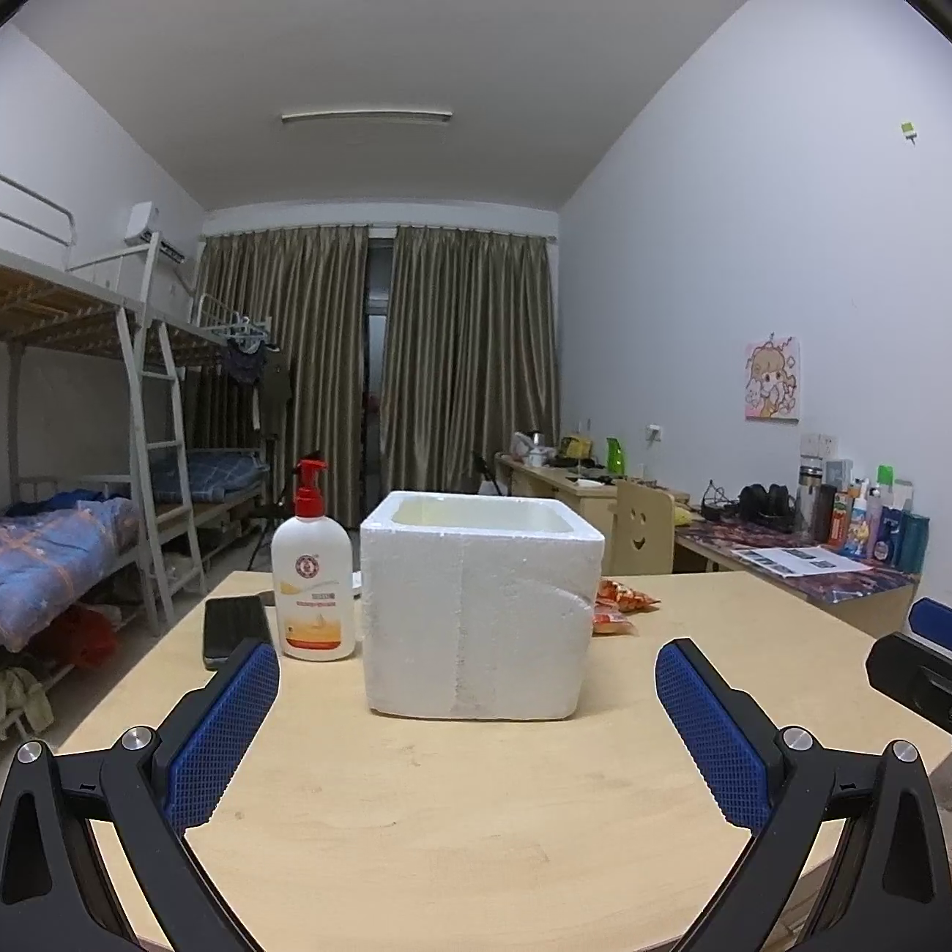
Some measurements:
Would you mind estimating how wide the white foam box is? Measure in millimetres.

174

How far back from the lens is the white foam box? Measure in millimetres.

321

Checking: how far is the wooden table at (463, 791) from my camera right now? Measure in millimetres.

260

